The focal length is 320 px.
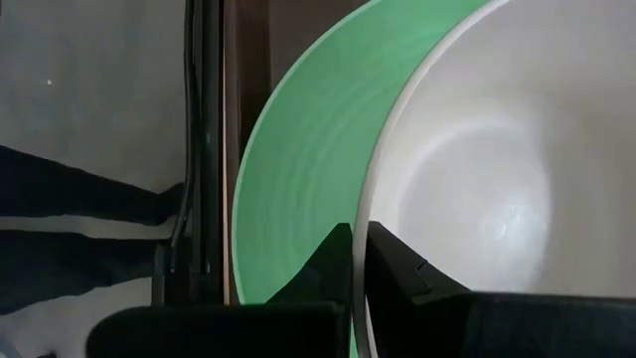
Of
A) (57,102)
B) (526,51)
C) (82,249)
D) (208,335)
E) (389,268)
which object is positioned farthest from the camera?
(57,102)

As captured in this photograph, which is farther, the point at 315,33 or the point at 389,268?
the point at 315,33

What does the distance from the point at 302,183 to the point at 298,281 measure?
11.5cm

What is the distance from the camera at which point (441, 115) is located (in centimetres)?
13.3

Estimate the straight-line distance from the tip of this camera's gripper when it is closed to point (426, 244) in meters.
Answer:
0.05

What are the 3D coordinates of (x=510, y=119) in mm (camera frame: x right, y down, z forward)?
(84, -27, 144)

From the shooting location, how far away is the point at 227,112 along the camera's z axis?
19.5cm

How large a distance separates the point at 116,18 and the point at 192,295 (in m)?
1.27

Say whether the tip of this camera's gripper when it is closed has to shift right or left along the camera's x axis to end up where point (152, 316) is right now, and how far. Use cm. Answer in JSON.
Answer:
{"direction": "left", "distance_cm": 2.9}

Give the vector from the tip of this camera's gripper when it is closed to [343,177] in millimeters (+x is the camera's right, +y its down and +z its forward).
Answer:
(1, -19, 75)

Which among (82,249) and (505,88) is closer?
(505,88)

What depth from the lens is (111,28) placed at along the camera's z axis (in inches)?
43.20

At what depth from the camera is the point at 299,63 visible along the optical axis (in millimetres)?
159

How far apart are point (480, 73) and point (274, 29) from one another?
13.5 cm

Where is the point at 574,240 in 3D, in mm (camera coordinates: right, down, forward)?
(122, 30, 154)

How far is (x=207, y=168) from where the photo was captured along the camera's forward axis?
7.96 inches

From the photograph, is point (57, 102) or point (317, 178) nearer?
point (317, 178)

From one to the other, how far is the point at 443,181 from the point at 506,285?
5.9 cm

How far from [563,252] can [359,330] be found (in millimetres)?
129

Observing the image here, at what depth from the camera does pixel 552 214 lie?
157mm

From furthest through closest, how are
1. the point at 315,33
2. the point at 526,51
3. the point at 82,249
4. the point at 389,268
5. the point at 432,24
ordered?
the point at 82,249
the point at 315,33
the point at 432,24
the point at 526,51
the point at 389,268

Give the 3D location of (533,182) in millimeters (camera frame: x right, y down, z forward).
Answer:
(102, 2, 154)

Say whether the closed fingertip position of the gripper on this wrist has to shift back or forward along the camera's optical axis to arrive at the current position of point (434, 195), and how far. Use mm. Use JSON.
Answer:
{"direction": "forward", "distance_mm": 36}

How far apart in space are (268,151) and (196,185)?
0.216ft

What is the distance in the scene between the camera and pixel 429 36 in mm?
170

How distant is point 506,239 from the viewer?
15.5cm

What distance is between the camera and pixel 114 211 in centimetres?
82.5
